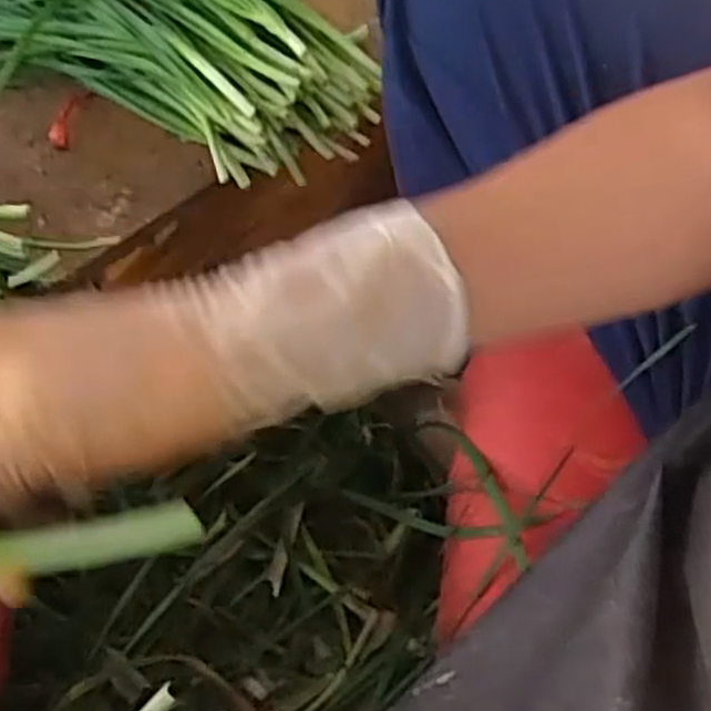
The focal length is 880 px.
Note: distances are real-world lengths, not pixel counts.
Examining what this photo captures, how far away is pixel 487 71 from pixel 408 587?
0.355 meters

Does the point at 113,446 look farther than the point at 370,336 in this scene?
No

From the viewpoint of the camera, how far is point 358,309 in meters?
0.277

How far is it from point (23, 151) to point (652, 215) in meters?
0.450

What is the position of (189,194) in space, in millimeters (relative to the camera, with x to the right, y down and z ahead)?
(-117, -113, 610)

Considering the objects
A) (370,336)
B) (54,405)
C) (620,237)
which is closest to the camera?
(54,405)

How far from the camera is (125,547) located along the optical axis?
27.1 cm

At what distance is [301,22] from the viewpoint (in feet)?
1.980

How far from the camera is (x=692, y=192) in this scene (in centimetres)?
33.5

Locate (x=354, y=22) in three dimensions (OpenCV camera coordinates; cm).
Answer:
(-0.1, -27.3, 71.2)

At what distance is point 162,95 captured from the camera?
1.960 feet

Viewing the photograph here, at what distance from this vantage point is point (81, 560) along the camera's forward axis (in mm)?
267

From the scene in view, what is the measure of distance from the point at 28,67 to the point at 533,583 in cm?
49.1

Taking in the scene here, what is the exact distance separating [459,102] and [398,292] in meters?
0.230

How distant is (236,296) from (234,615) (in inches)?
14.89

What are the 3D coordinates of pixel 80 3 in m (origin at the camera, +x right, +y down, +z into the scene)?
(-0.188, -0.240, 0.586)

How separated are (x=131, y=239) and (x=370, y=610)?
0.985 ft

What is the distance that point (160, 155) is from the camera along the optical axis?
0.630 metres

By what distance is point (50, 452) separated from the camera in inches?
9.73

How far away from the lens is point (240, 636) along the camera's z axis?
0.580 m

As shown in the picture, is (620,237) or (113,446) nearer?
(113,446)

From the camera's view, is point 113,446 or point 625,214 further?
point 625,214

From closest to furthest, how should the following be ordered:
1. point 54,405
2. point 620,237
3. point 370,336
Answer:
point 54,405 < point 370,336 < point 620,237
